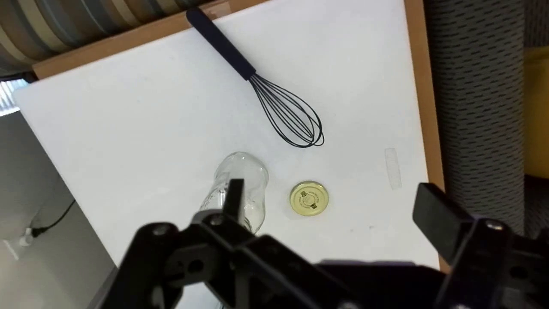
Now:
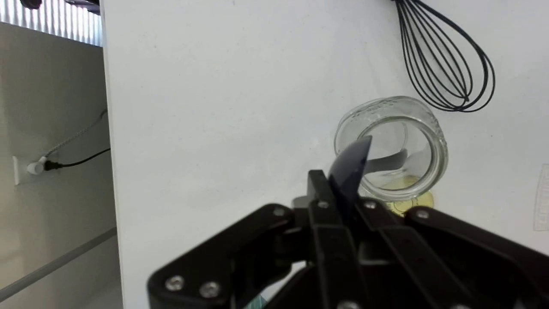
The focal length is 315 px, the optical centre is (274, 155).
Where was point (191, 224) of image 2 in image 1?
hidden
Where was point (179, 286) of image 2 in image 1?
on the gripper
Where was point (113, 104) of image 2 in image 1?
[78, 197]
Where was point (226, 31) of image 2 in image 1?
[143, 123]
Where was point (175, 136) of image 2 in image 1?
[138, 205]
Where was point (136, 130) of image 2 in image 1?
[105, 210]
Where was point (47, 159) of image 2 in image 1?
[32, 228]
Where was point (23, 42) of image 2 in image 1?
out of view
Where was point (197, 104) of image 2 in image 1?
[145, 179]
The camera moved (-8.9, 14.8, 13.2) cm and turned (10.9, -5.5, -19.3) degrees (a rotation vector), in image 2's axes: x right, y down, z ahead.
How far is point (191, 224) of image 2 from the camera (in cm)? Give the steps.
Same point in image 1: hidden, so can't triangulate
Depth by eye ≈ 46.7 cm
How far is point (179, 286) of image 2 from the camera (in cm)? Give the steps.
Same point in image 1: it moves with the camera, so can't triangulate
Depth by eye ≈ 8.2 cm
